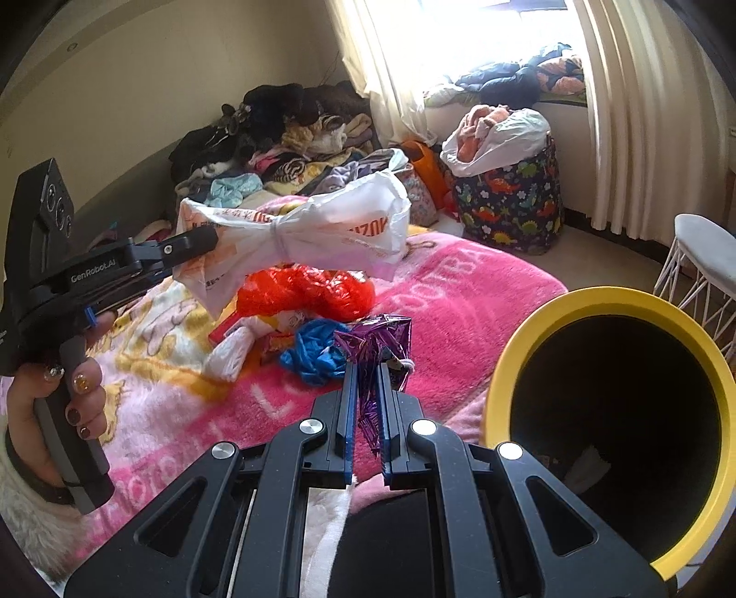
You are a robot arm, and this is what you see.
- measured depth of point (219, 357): 25.5 centimeters
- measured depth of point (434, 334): 26.5 centimeters
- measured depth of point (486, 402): 16.5 centimeters
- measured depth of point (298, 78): 189.5 centimeters
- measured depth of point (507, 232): 108.0 centimeters
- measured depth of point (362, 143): 167.4 centimeters
